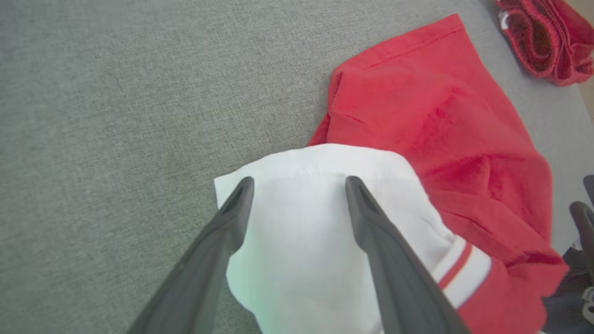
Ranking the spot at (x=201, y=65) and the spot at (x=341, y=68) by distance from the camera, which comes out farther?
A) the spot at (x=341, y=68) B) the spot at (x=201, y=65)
A)
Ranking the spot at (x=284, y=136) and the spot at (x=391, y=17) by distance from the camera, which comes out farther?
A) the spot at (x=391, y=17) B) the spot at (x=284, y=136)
A)
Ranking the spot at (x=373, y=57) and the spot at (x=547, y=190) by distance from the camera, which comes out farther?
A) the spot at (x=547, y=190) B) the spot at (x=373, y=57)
B)
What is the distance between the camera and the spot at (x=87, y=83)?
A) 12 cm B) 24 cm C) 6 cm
A)
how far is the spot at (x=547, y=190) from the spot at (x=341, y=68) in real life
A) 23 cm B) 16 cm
B)
